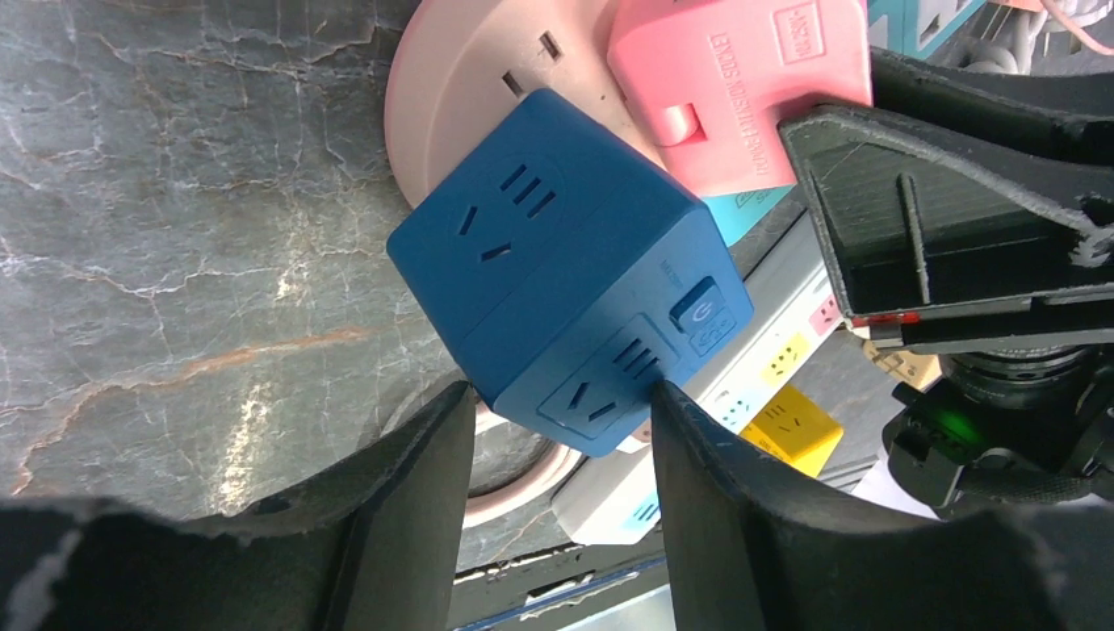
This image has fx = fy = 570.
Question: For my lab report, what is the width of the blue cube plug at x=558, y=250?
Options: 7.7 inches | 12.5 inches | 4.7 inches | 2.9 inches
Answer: 2.9 inches

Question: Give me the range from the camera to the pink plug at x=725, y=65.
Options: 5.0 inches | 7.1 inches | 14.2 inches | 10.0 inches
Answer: 5.0 inches

